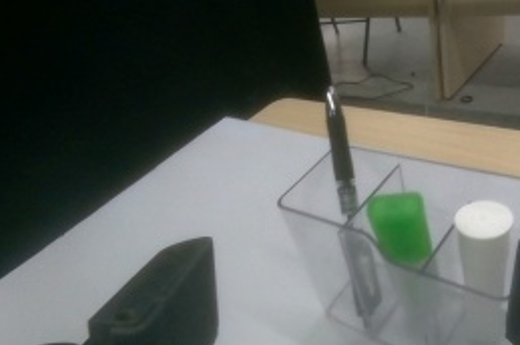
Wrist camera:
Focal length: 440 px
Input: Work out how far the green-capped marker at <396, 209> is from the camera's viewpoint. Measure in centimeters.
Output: About 18.5 centimeters
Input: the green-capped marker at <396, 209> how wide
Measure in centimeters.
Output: About 2.3 centimeters
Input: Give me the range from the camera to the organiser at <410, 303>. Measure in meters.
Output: About 0.222 meters
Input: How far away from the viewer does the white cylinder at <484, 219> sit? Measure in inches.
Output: About 8.2 inches
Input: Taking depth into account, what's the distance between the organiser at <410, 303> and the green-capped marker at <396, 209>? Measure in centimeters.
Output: About 6.0 centimeters
